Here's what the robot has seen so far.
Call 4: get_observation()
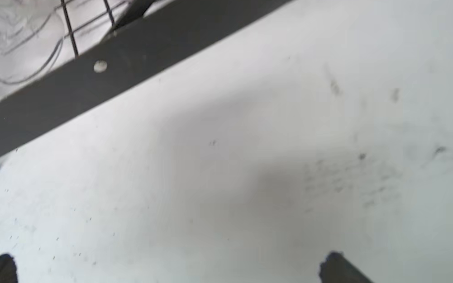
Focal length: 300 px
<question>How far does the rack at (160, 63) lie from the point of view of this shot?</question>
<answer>194 mm</answer>
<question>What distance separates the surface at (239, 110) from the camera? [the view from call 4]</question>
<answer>208 mm</answer>
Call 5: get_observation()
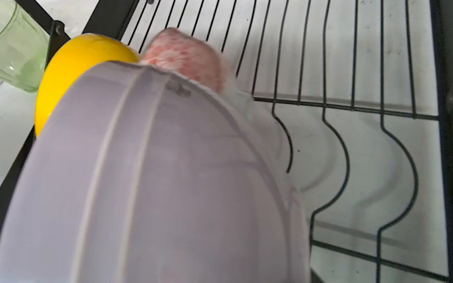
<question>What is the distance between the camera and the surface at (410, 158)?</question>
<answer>235 mm</answer>
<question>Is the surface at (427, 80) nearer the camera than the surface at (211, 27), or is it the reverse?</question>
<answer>the surface at (427, 80)</answer>
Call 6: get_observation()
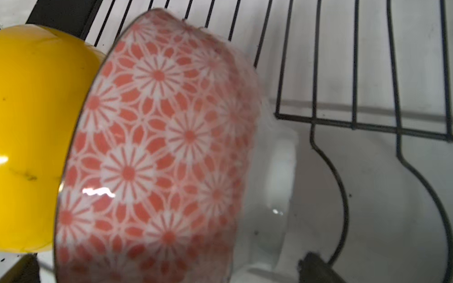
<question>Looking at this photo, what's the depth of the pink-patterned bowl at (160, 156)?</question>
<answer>78 mm</answer>
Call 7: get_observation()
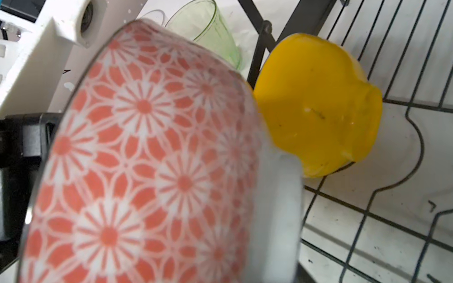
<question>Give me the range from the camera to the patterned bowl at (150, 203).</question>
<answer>63 mm</answer>
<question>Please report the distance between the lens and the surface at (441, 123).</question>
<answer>274 mm</answer>
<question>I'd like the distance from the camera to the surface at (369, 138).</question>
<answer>234 mm</answer>
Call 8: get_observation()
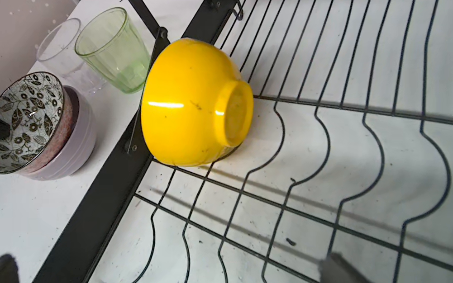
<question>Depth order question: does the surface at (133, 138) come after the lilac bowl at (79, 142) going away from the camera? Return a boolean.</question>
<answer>false</answer>
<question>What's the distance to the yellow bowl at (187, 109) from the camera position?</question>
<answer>229 mm</answer>
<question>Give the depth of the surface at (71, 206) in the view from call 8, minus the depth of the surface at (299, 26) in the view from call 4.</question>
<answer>135 mm</answer>
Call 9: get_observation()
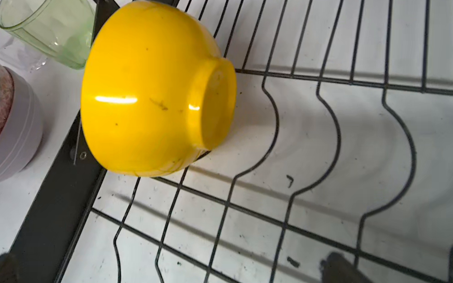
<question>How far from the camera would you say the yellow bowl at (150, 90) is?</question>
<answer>151 mm</answer>
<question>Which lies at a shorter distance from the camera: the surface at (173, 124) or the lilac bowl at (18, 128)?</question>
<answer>the surface at (173, 124)</answer>
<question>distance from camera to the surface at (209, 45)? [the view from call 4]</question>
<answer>204 mm</answer>
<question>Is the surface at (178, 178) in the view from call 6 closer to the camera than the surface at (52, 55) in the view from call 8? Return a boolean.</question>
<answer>true</answer>
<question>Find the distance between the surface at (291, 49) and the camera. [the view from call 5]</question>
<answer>282 mm</answer>
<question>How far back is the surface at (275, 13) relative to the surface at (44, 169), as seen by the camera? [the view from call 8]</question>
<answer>51 mm</answer>
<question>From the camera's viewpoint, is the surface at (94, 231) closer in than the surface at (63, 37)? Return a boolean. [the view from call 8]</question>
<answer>true</answer>
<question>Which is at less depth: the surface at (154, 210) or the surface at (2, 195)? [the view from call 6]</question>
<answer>the surface at (154, 210)</answer>
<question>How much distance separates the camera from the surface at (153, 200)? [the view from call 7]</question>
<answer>63 mm</answer>
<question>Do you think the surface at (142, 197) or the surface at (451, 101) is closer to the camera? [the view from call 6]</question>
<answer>the surface at (142, 197)</answer>
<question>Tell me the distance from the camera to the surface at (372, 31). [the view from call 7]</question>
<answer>338 mm</answer>
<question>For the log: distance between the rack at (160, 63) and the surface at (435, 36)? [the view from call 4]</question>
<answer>169 mm</answer>
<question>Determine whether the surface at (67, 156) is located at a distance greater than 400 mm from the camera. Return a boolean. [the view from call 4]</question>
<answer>false</answer>
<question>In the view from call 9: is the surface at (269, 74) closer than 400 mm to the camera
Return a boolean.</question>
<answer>true</answer>
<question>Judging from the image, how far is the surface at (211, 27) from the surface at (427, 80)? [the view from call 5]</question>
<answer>183 mm</answer>
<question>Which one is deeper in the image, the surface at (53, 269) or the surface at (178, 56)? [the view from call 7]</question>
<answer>the surface at (178, 56)</answer>
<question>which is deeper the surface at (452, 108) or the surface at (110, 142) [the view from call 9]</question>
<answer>the surface at (452, 108)</answer>
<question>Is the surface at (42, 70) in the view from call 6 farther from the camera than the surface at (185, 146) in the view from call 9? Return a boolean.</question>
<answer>false</answer>
